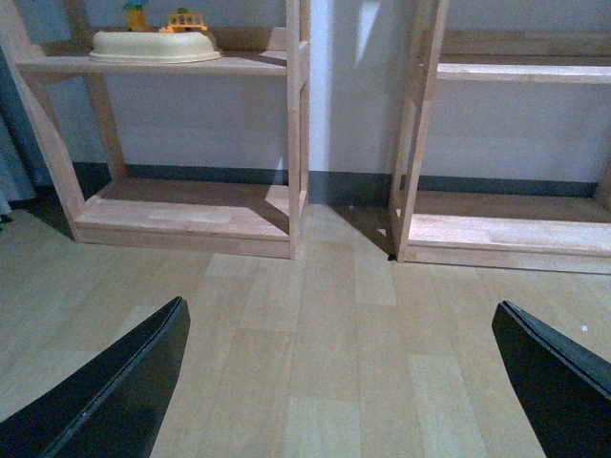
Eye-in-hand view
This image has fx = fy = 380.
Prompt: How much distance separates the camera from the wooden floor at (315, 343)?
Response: 29.4 inches

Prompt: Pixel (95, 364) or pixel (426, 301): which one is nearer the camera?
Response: pixel (95, 364)

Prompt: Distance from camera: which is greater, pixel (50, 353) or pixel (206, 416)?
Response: pixel (50, 353)

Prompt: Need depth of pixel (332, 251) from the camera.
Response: 40.1 inches

